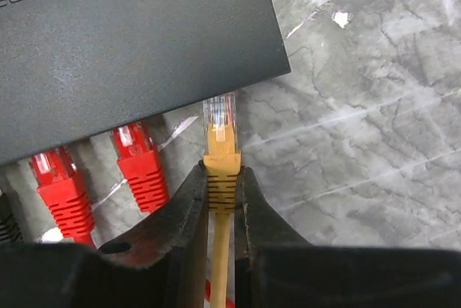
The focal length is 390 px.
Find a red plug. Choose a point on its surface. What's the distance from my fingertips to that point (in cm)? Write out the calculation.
Where the fingertips would meet: at (222, 176), depth: about 14.9 cm
Red plug: at (62, 189), depth: about 13.3 cm
Ahead = object depth - fingertip depth = 13.3 - 14.9 = -1.6 cm
Right of the fingertips: about -5.4 cm
Down from the fingertips: about 0.3 cm
Straight-line distance = sqrt(ahead^2 + right^2 + down^2) = sqrt((-1.6)^2 + (-5.4)^2 + 0.3^2) = 5.6 cm
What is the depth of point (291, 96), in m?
0.149
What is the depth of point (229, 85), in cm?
12.1
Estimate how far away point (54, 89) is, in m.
0.118
